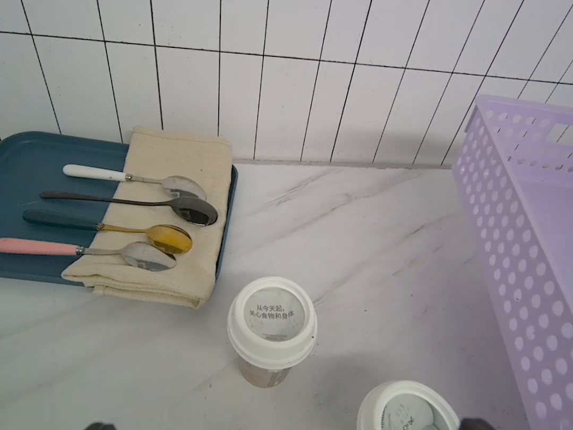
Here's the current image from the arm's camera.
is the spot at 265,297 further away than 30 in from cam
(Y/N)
N
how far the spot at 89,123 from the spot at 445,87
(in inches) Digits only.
20.4
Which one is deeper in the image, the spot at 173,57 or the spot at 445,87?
spot at 445,87
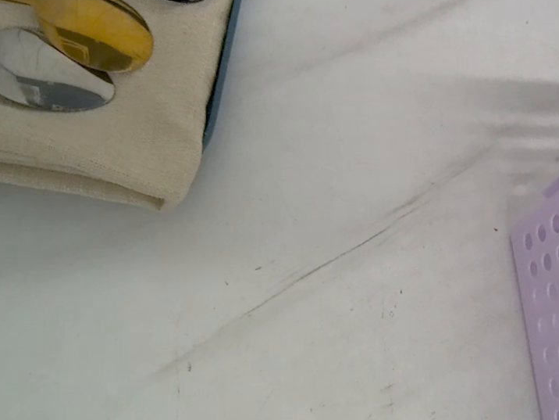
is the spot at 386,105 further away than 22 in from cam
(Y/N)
N
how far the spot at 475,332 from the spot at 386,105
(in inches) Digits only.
5.2
